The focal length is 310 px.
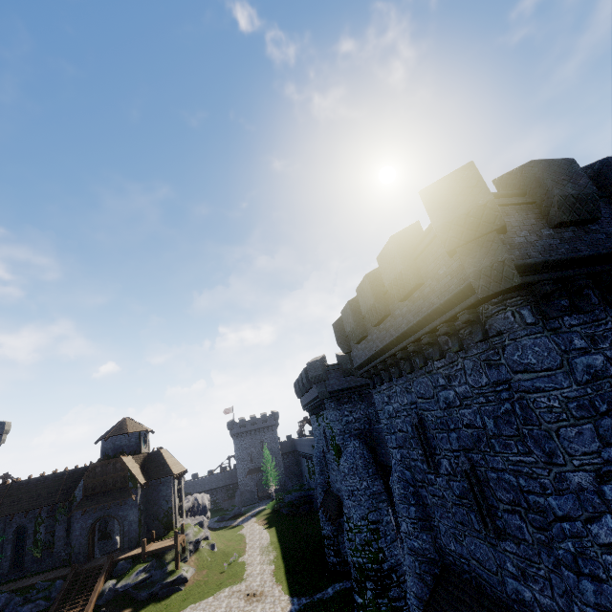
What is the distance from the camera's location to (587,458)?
237 inches

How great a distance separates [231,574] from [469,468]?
108ft

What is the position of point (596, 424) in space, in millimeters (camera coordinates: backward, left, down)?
(-6238, -5917, 2408)

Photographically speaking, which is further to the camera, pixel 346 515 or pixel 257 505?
pixel 257 505

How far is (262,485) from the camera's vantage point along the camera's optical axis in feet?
240

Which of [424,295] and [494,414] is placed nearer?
[494,414]

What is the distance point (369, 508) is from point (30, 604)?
29722mm

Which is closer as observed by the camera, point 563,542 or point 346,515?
point 563,542

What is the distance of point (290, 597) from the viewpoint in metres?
24.1

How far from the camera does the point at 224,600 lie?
25594 millimetres

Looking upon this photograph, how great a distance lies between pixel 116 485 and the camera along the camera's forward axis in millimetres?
33656

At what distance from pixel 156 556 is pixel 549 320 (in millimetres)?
41117

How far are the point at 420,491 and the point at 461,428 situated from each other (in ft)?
15.6

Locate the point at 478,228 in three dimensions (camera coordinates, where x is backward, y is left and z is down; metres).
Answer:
(-7.15, -4.03, -1.82)

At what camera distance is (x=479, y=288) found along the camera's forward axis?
7.14m

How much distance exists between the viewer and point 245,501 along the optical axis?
64125 mm

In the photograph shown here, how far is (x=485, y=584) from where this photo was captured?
9188 mm

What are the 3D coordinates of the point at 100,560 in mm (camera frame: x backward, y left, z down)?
(-30031, 20130, 25010)

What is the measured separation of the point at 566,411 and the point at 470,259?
3719 mm

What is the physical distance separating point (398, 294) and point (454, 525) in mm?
8009

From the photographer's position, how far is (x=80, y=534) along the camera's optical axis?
31.5 meters

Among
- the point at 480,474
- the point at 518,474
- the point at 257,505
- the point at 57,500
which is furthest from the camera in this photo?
the point at 257,505

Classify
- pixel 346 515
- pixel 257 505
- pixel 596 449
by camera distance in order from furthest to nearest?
pixel 257 505 > pixel 346 515 > pixel 596 449
